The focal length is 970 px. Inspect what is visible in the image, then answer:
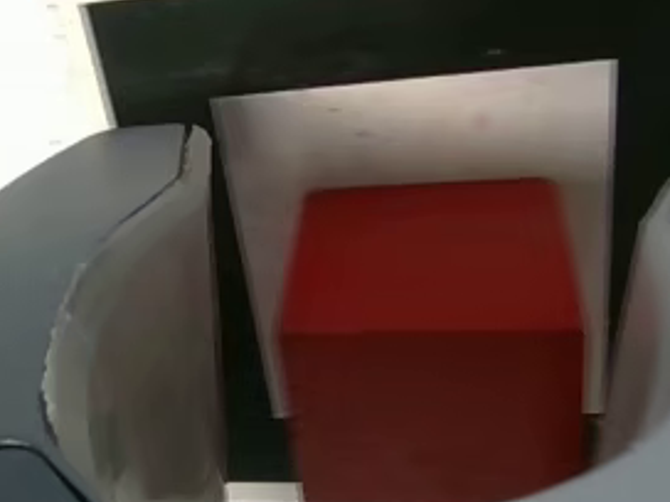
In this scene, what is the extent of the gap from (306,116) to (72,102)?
0.040 metres

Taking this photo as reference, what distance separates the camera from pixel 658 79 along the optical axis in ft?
0.490

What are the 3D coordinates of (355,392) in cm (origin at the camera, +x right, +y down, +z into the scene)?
(0.3, 2.0, 13.6)

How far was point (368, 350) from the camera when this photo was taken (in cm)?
13.3

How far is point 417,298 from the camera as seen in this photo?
136 millimetres

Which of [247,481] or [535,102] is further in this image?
[247,481]

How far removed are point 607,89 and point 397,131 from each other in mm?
32

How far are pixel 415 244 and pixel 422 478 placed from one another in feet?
0.112

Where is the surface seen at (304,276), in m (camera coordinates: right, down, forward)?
(-0.005, 0.004, 0.143)

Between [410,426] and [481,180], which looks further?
[481,180]

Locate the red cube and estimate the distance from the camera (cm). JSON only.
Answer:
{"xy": [432, 333], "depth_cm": 13.0}

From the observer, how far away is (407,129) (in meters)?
0.157

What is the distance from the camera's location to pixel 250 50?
0.151m

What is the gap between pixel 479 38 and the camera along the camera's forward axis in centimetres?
14.7

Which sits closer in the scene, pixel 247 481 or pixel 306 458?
pixel 306 458

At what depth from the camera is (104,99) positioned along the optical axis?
157mm

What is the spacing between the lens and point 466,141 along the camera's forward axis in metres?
0.157

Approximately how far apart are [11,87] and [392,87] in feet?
0.208
